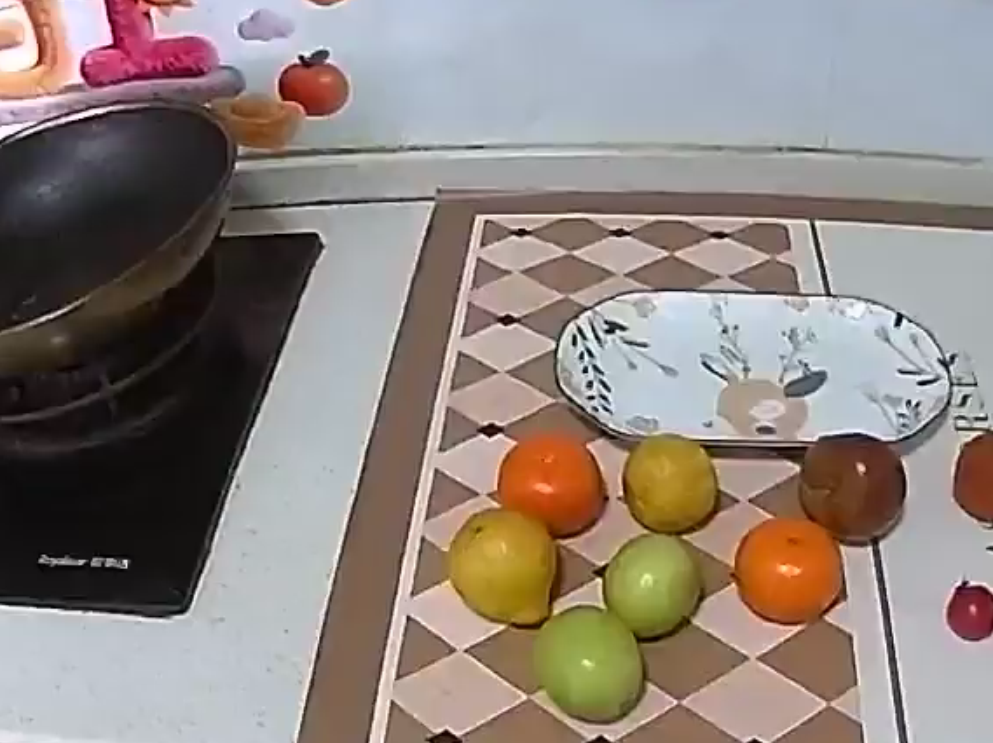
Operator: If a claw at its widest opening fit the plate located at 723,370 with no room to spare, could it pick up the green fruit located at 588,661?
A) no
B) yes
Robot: B) yes
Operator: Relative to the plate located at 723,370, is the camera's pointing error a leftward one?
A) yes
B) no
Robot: A) yes
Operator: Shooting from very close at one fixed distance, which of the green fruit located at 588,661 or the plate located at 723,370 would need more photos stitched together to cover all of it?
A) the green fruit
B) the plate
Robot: B) the plate
